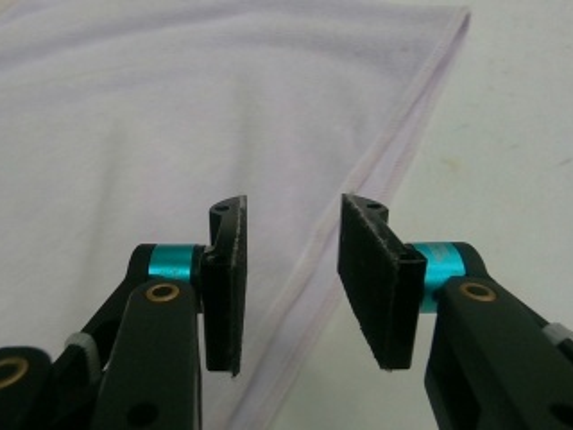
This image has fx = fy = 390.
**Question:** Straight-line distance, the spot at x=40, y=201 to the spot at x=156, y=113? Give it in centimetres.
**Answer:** 9 centimetres

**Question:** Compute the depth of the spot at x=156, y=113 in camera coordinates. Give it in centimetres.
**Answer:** 23 centimetres

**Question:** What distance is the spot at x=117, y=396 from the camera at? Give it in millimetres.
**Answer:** 47 millimetres

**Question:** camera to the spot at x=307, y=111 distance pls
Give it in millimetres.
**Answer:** 231 millimetres

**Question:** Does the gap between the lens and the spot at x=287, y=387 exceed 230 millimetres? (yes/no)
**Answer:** no

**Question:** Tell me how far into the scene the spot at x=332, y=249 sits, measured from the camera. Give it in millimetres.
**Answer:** 170 millimetres

